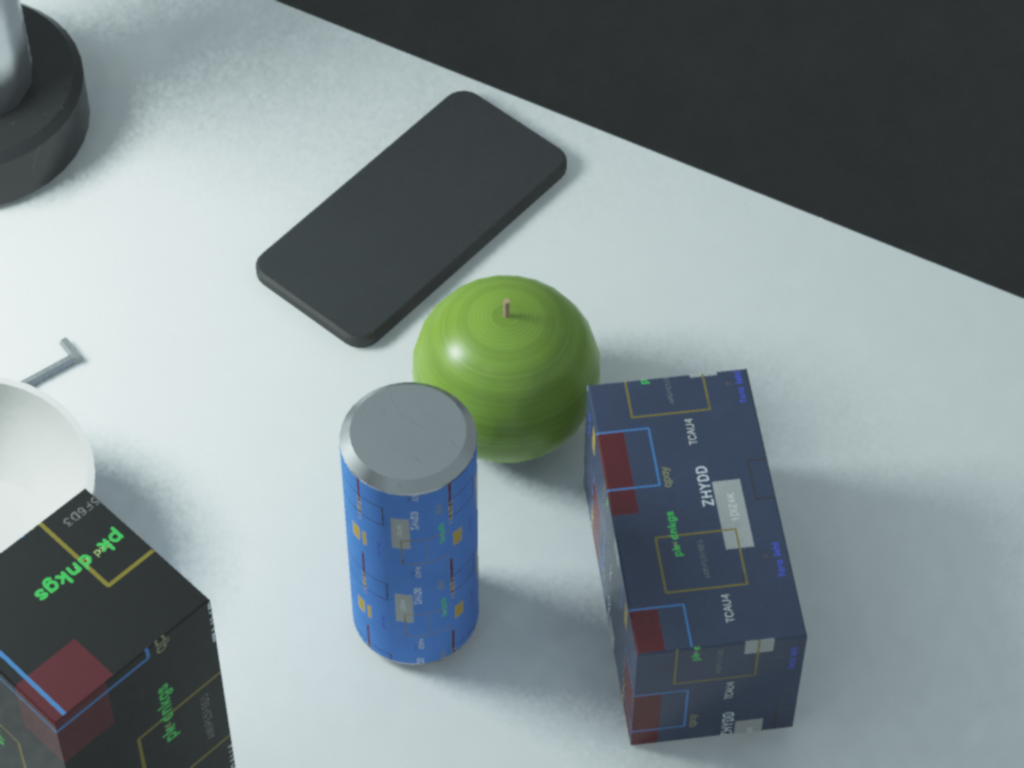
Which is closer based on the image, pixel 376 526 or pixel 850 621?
pixel 376 526

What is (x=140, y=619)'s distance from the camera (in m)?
1.001

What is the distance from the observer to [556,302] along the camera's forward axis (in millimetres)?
1233

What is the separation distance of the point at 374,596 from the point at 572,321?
0.499 ft

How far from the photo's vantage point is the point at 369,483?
110.3 cm

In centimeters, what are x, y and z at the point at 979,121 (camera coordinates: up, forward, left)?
(22.1, 243.5, -39.3)

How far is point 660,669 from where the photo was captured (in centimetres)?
113.7

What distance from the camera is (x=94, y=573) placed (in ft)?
3.321

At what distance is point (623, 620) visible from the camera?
116.1 cm

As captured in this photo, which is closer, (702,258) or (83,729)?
(83,729)

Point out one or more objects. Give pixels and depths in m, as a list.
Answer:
- can (411, 521): 1.115 m
- phone (410, 218): 1.338 m

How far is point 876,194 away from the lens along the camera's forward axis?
7.830 feet

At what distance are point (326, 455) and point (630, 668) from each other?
19.1cm

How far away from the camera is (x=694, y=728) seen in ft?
3.867

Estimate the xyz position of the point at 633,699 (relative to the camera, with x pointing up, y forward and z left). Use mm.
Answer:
(-126, 1155, -48)

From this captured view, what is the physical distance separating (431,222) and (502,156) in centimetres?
5.2

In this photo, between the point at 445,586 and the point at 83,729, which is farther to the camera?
the point at 445,586

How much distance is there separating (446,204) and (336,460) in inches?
5.78
